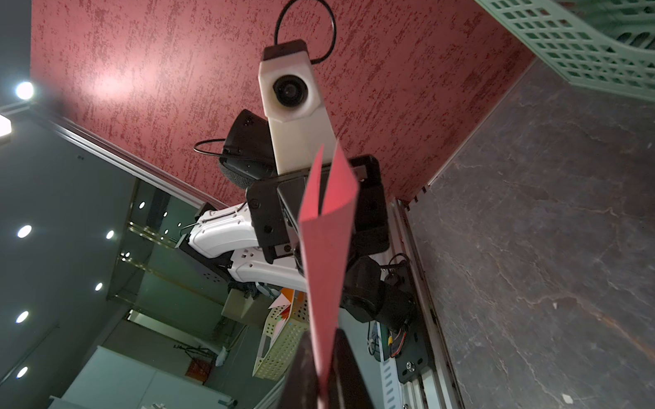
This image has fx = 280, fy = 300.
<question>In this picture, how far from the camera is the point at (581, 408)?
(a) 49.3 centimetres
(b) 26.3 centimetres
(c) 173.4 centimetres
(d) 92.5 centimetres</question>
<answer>(b) 26.3 centimetres</answer>
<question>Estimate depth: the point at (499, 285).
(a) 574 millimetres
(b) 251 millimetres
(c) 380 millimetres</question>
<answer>(c) 380 millimetres</answer>
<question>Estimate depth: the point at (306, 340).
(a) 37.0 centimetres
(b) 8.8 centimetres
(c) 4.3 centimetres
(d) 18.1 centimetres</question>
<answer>(b) 8.8 centimetres</answer>
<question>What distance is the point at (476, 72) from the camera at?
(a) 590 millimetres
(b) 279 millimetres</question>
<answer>(a) 590 millimetres</answer>
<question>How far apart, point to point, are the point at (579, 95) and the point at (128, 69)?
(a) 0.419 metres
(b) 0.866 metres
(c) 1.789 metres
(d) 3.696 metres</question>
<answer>(b) 0.866 metres</answer>
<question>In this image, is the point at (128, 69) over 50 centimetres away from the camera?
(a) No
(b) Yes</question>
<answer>(b) Yes</answer>
